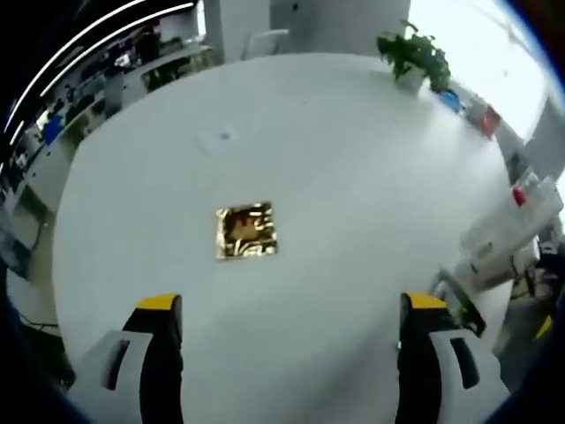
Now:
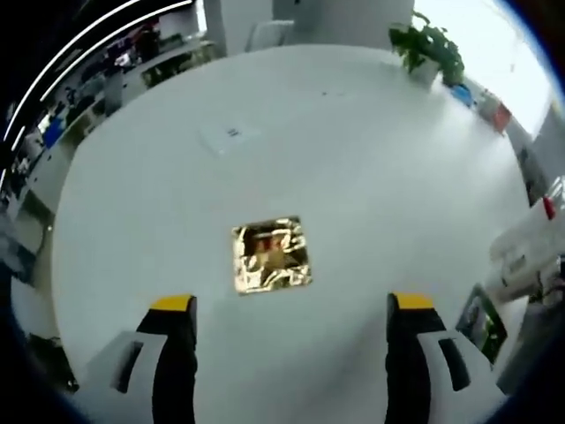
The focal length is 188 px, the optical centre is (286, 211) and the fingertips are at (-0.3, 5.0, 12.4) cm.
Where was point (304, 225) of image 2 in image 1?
[275, 210]
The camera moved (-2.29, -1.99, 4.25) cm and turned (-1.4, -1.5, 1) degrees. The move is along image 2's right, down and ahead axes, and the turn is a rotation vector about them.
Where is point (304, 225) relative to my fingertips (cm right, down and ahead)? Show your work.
In image 1: (275, 210)
Lens distortion: small
Corrected for the turn = (275, 210) rotated by (1.4, 1.5, -1) degrees = (280, 206)
Shift in x = 280 - 304 = -24 px
Pixels from centre = 280 - 286 = -6 px
Depth = (focal length * move right - pixels from centre * move ahead) / shift = (188 * (-2.29) - (-6) * 4.25) / (-24) = (-430.52 - (-25.5)) / (-24) = -405.02 / (-24) = 16.9 cm
Right of the camera = (x - centre x) * depth / focal length = (304 - 286) * 16.9 / 188 = 1.6 cm
Down from the camera = (y - centre y) * depth / focal length = (225 - 211) * 16.9 / 188 = 1.3 cm
Offset = (right, down, depth) - fingertips = (1.6, 1.3, 16.9) - (-0.3, 5.0, 12.4) = (1.9, -3.7, 4.5) cm
Is that point where the fingertips would close? no
